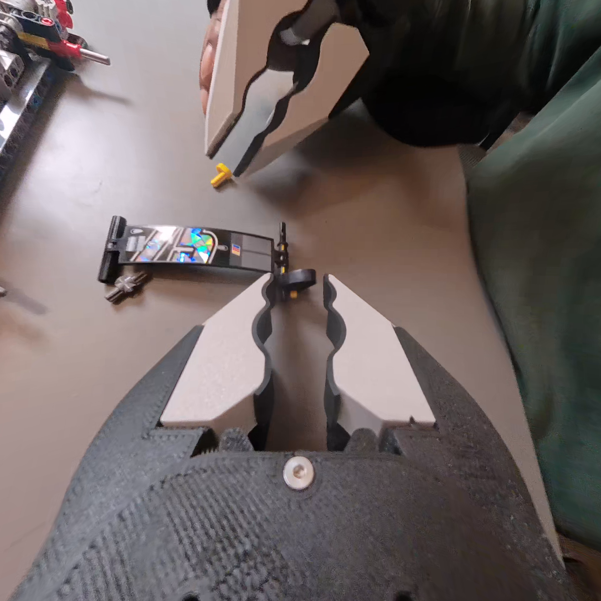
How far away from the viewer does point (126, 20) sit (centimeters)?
20.3 centimeters

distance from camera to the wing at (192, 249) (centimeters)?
14.0 centimeters

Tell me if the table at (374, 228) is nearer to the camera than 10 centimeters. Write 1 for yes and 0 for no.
0

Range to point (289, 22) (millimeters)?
125 millimeters

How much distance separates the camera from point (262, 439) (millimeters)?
136 millimeters

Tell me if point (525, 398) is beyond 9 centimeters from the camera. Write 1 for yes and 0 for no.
1

